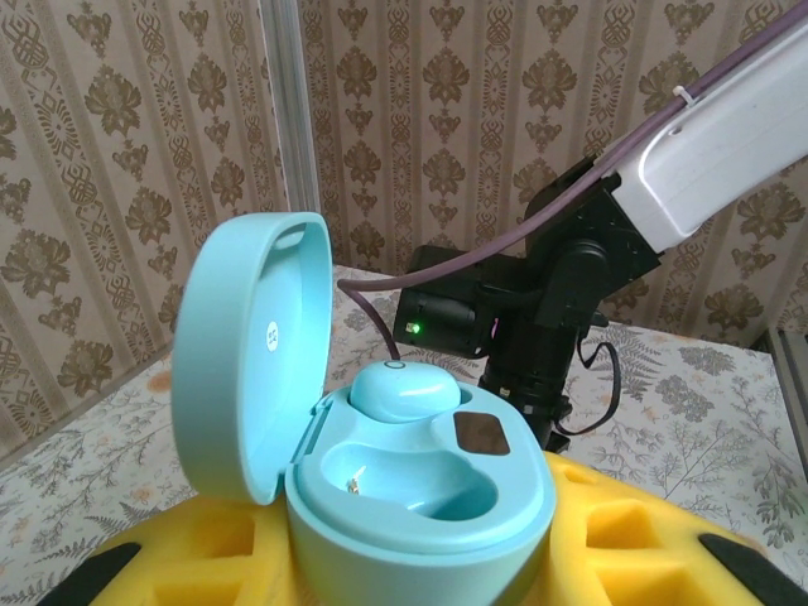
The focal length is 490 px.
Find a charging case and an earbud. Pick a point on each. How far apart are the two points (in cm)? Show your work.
Charging case: pixel (413, 479), depth ≈ 7.5 cm
Earbud: pixel (394, 392), depth ≈ 8.9 cm
Offset across the image ≈ 1.1 cm
Depth offset = 8.9 − 7.5 = 1.4 cm
Total distance = √(offset across the image² + depth offset²) = √(1.1² + 1.4²) = 1.8 cm
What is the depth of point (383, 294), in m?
0.747
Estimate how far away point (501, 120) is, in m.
0.670
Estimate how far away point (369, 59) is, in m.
0.707
